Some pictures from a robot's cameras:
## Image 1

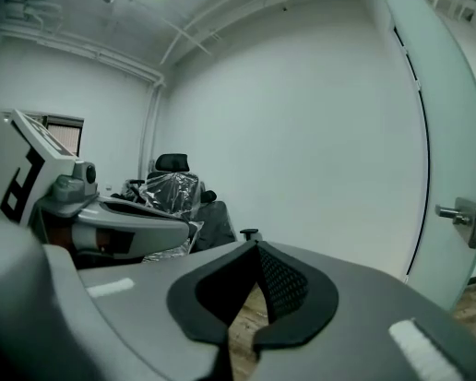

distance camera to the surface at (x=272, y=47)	102 centimeters.
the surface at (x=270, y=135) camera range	115 centimeters.
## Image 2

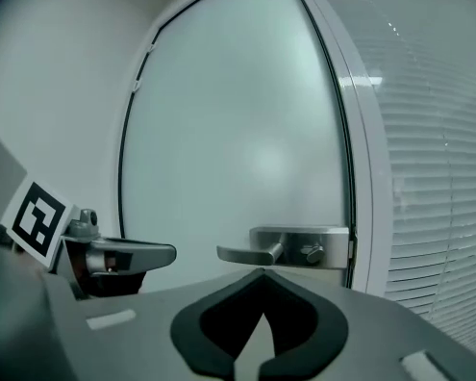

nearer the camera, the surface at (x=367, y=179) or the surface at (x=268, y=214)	The surface at (x=367, y=179).
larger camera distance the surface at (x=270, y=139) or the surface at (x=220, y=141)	The surface at (x=220, y=141).
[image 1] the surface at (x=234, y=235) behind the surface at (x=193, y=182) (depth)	33 centimeters.
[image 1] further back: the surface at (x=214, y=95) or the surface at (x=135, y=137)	The surface at (x=135, y=137).
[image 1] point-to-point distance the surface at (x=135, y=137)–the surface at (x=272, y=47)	235 centimeters.
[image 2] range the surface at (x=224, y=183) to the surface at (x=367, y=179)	25 centimeters.
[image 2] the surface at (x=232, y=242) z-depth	29 centimeters.
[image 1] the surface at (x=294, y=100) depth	98 centimeters.
